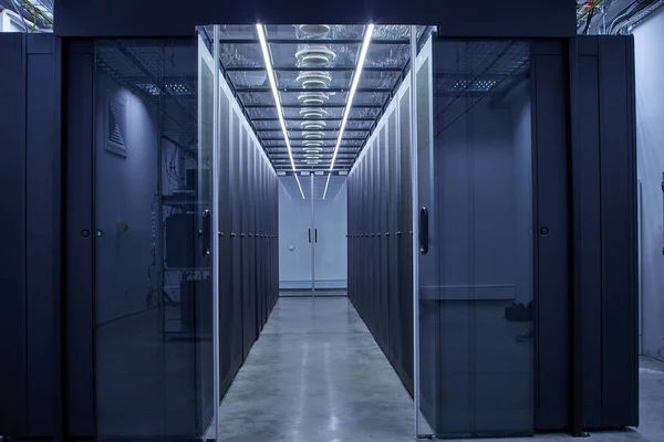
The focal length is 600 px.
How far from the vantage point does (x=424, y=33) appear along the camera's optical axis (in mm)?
4691

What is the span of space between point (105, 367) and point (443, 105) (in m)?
2.61

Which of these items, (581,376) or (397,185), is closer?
(581,376)

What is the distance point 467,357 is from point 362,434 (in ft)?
2.78

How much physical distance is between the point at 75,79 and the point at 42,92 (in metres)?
0.21

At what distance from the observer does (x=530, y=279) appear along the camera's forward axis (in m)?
3.75

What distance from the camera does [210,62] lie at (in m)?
4.11

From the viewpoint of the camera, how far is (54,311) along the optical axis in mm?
3500

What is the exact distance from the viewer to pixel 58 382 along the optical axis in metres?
3.49

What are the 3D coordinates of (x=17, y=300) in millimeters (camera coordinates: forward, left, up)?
(3594, 1881, -473)

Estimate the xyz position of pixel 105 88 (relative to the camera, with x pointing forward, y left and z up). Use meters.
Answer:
(3.65, 1.37, 0.80)

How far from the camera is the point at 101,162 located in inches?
143

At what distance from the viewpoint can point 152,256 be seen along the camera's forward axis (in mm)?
3633

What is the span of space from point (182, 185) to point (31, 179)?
2.92ft

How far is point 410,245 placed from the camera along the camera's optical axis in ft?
15.8

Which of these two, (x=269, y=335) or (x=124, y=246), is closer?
(x=124, y=246)

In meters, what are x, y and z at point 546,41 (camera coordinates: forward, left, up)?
(3.79, -1.35, 1.13)

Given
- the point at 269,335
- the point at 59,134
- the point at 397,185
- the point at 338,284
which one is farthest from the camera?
the point at 338,284

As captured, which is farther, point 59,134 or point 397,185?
point 397,185

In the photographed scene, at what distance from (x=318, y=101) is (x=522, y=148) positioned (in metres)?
3.51

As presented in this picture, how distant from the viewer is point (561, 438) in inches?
143

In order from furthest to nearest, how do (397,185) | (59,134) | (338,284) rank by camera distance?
(338,284) → (397,185) → (59,134)

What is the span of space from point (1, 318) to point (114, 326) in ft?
2.21
